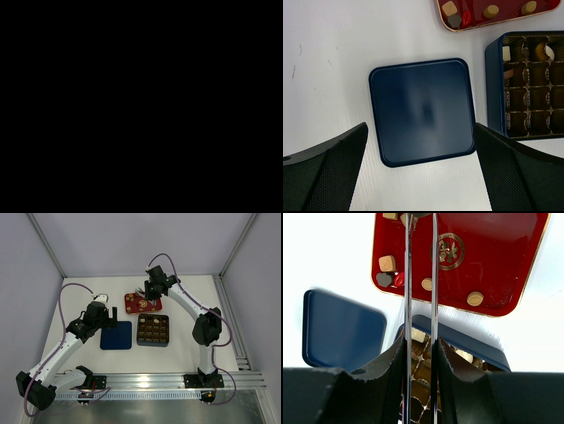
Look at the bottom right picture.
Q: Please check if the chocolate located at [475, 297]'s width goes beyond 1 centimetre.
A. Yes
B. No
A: A.
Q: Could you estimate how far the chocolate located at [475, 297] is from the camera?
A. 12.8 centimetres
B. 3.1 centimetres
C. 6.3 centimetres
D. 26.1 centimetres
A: D.
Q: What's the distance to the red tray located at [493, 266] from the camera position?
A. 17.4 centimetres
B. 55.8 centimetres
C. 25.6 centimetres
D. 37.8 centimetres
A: C.
